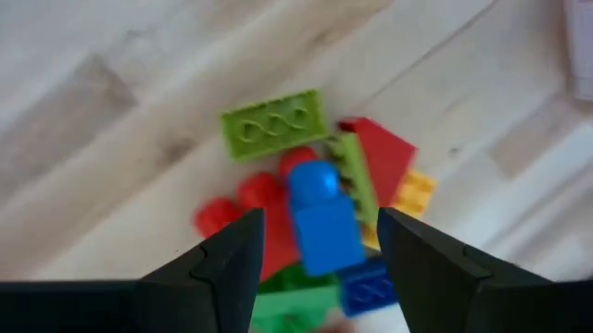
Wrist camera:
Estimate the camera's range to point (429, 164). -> 23.5cm
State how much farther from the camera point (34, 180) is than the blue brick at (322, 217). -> 2.5cm
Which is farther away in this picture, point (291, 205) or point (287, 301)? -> point (287, 301)
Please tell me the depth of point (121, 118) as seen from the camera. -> 18.9cm
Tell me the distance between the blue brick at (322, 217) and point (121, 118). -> 14.1cm
